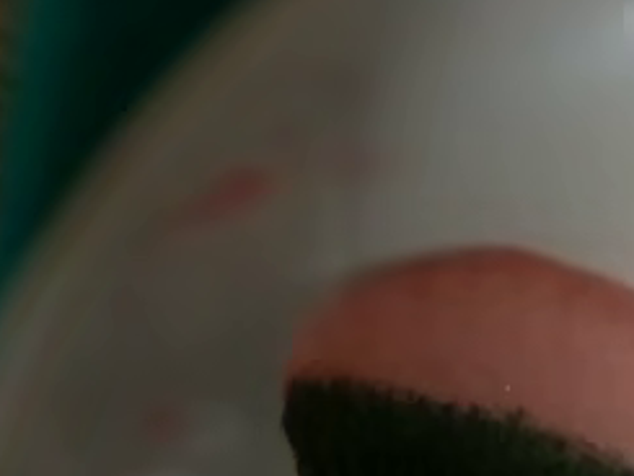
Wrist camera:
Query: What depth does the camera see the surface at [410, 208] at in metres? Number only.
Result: 0.083
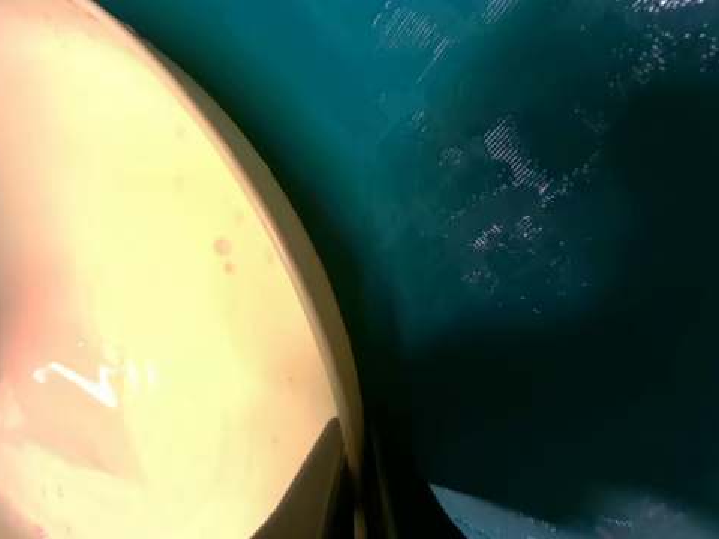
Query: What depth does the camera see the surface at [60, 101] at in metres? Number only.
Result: 0.101
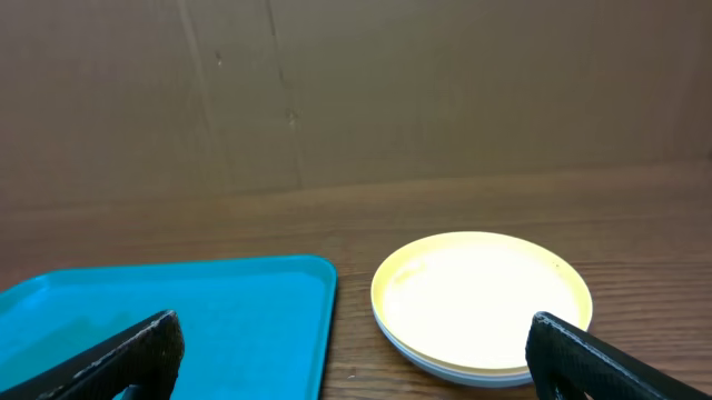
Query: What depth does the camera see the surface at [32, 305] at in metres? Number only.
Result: 0.429
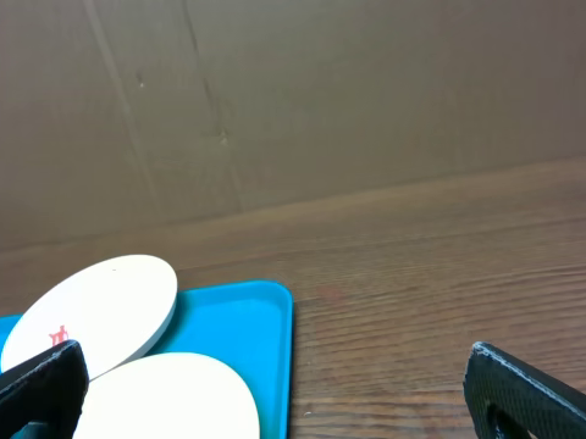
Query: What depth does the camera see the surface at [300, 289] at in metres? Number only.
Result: 0.427
